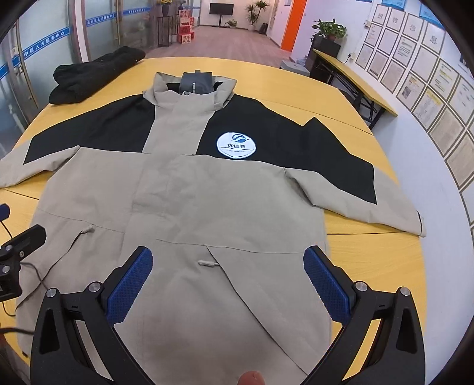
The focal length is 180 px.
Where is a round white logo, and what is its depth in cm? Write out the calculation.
Location: (236, 145)
Endpoints: (216, 145), (255, 145)
Size in the image = 255 - 216 = 39 px
Actual size ≈ 7.6 cm
Distance = focal length × actual size / size in the image = 180 × 7.6 / 39 = 35.1 cm
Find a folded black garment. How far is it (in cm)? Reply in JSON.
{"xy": [95, 75], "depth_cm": 42.1}
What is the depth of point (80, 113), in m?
0.390
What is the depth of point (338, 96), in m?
0.638
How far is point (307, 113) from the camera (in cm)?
48.5
